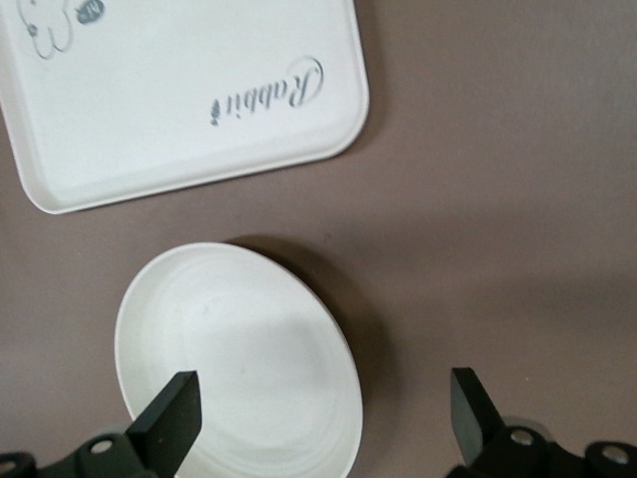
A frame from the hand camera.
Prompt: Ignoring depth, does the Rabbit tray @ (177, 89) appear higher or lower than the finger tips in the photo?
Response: In the photo, the Rabbit tray @ (177, 89) appears higher than the finger tips.

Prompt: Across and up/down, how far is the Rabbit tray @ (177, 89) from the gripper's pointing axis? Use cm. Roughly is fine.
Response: Shift 11 cm to the left and 14 cm up.

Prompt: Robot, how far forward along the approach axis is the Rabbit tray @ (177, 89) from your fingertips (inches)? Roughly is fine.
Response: Approx. 6 in.

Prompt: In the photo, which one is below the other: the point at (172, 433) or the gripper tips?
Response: In the photo, the point at (172, 433) is below the gripper tips.

